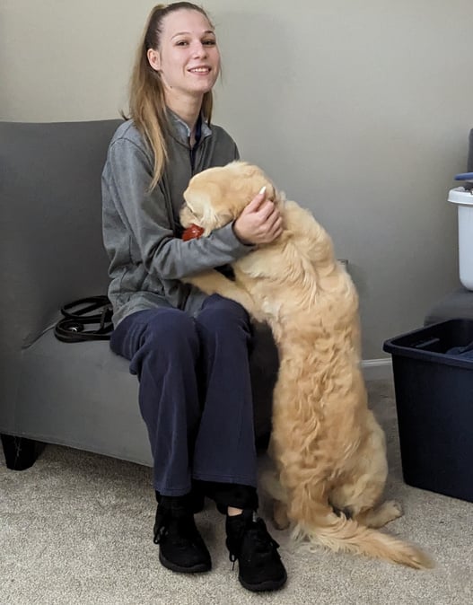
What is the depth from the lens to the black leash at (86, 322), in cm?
195.6
